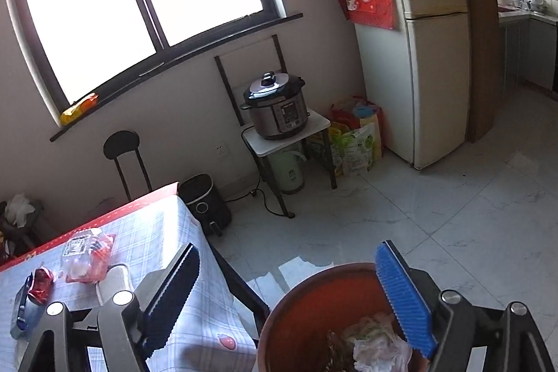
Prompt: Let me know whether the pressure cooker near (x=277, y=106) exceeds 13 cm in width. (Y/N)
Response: Y

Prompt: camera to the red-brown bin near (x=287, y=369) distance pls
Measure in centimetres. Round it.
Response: 31 cm

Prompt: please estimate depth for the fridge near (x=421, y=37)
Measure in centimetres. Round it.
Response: 95 cm

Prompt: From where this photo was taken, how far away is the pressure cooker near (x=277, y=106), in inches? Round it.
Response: 44 in

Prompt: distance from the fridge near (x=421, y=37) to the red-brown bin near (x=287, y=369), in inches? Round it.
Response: 49 in

